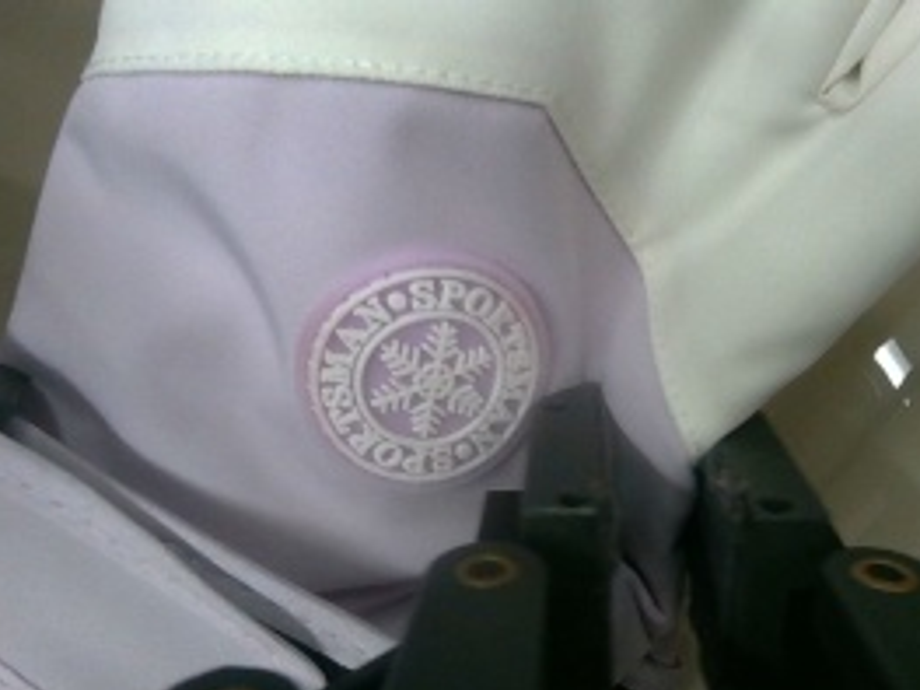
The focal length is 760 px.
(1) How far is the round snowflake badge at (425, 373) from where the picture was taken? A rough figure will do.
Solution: The round snowflake badge at (425, 373) sits about 3 in away.
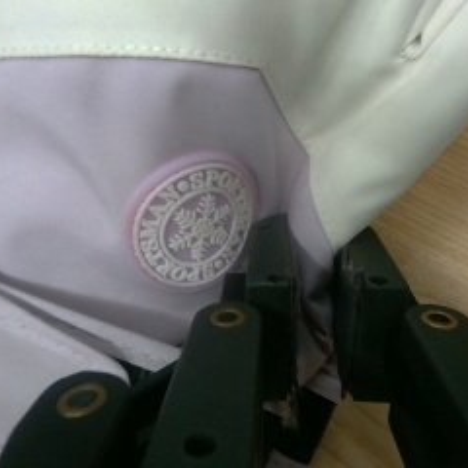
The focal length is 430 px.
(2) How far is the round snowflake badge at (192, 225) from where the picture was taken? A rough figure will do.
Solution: The round snowflake badge at (192, 225) sits about 3 in away.
